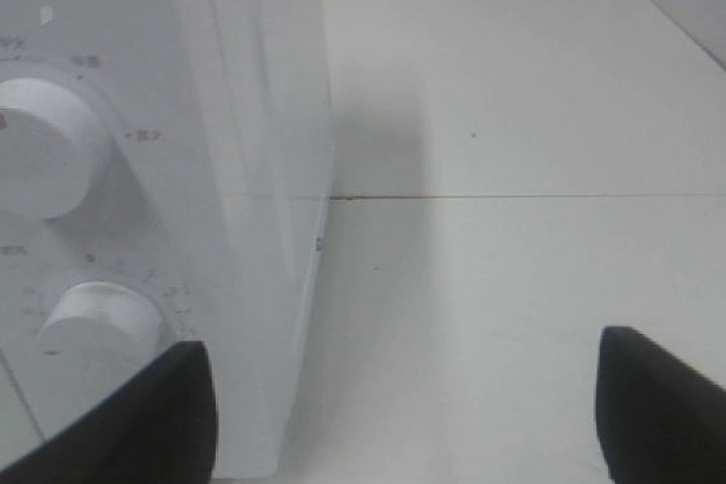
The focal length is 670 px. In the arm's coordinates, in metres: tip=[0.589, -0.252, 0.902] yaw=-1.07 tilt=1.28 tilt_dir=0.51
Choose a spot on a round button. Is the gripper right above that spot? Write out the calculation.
Round button: pixel (38, 144)
Spot straight below the gripper: below the image
Error right in the image ≈ -0.095 m
Error up in the image ≈ 0.080 m
Image right, in the arm's axes = (cos(yaw), sin(yaw)) = (cos(-1.07), sin(-1.07)) = (0.480, -0.877)
Image up, in the arm's axes = (-sin(yaw), cos(yaw)) = (0.877, 0.480)
Move = error right × image right + error up × image up = -0.095 × (0.480, -0.877) + 0.080 × (0.877, 0.480) = (0.025, 0.122) m
New position = tip + move = (0.589, -0.252) + (0.025, 0.122) = (0.614, -0.130) m
Distance to move = √(0.025² + 0.122²) = 0.125 m
Lined up (within 0.02 m)? 0.125 ≥ 0.02, so no
